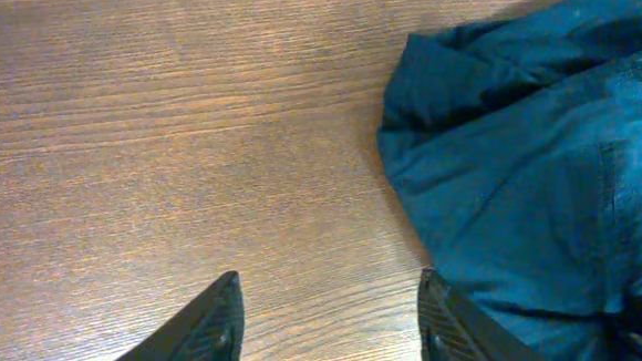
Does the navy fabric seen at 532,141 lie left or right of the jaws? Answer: right
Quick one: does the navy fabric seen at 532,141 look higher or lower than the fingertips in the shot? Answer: higher
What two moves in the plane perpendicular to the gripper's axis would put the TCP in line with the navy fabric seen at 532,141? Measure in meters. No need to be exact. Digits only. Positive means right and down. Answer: 0.15, 0.03
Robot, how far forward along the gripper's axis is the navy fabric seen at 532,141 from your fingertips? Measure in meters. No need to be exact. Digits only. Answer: 0.17
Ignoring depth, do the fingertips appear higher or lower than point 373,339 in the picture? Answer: higher
